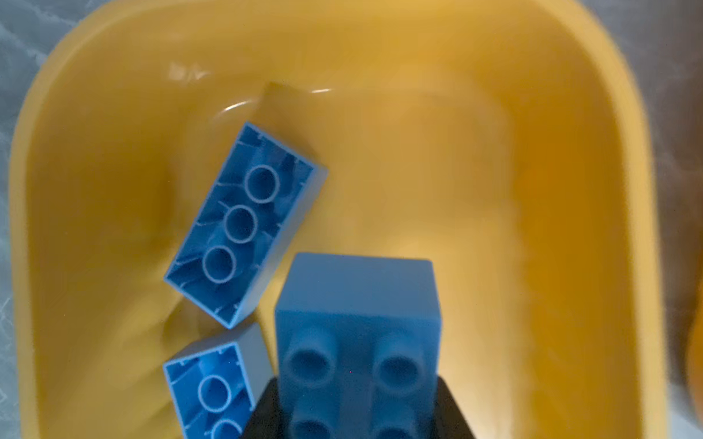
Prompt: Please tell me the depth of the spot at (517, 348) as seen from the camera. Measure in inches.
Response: 6.0in

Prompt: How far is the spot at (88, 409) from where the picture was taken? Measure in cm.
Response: 12.9cm

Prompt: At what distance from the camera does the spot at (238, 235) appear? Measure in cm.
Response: 14.2cm

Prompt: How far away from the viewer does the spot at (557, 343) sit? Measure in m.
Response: 0.126m

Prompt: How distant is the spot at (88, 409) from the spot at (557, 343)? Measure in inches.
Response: 5.9in

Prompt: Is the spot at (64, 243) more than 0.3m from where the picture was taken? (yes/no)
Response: no

